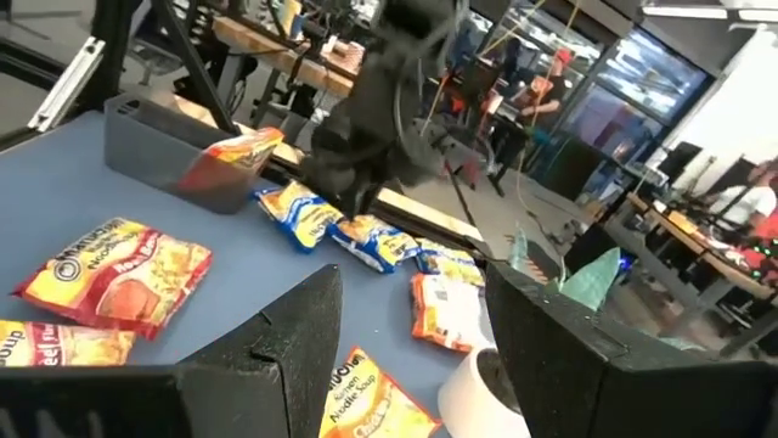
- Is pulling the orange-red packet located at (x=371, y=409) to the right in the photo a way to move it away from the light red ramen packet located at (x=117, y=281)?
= yes
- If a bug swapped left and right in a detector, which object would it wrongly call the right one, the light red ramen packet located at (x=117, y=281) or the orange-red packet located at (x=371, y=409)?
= the light red ramen packet
